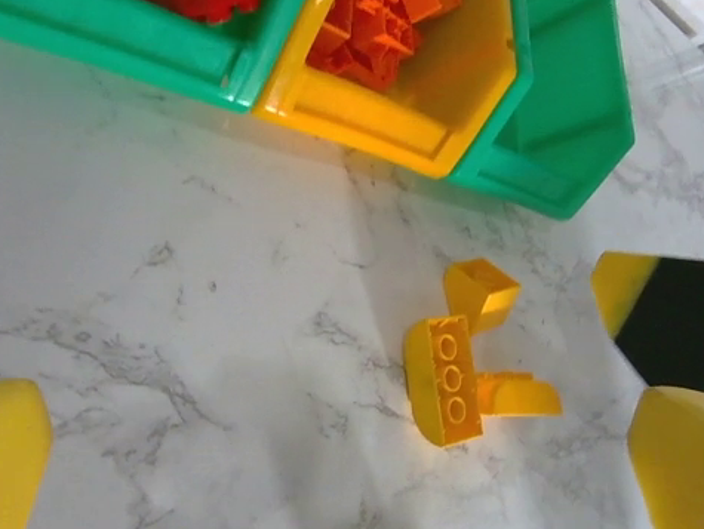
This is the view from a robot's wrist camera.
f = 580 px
How far away does the surface at 114,100 sit from the point where this was shot? Answer in cm.
=> approx. 23.7 cm
How far away does the surface at 3,285 sit from the point where this was shot? Answer in cm.
=> approx. 20.1 cm
How far away does the surface at 162,224 sit from the point where this was shot? Answer in cm.
=> approx. 24.2 cm
How far away does the surface at 304,234 sit from the point where this was shot? Answer in cm.
=> approx. 28.8 cm
How far away does the surface at 701,49 sit from the point where this was shot? Answer in cm.
=> approx. 76.4 cm
How far away does the surface at 630,268 sit from the point where this was shot? Answer in cm.
=> approx. 22.3 cm
